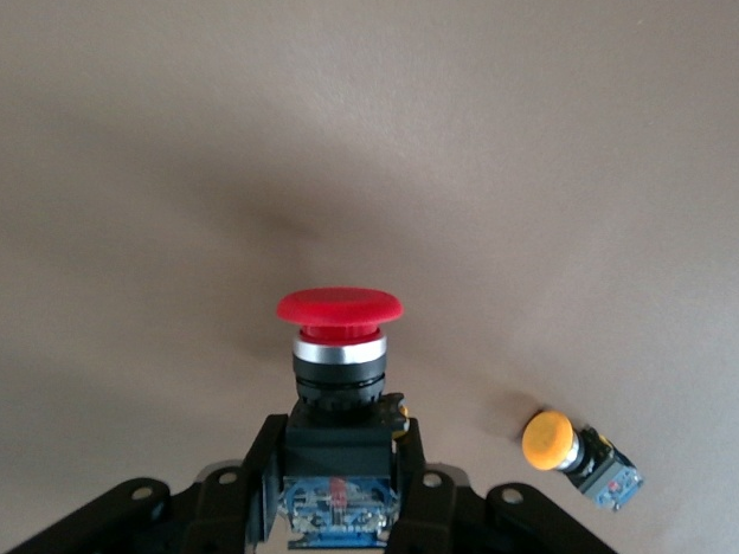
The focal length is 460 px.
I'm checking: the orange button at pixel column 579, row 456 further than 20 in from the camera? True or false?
false
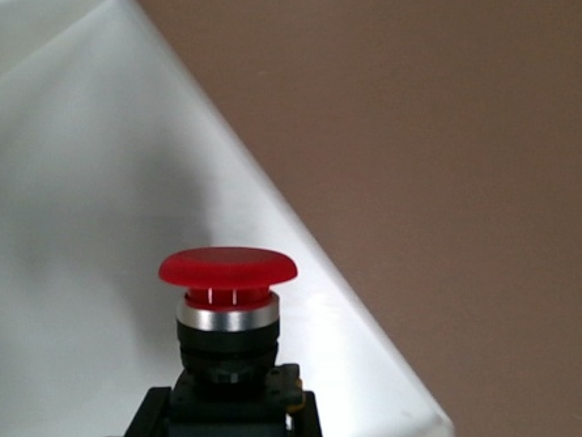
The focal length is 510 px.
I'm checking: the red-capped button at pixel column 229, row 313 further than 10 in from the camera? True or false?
false
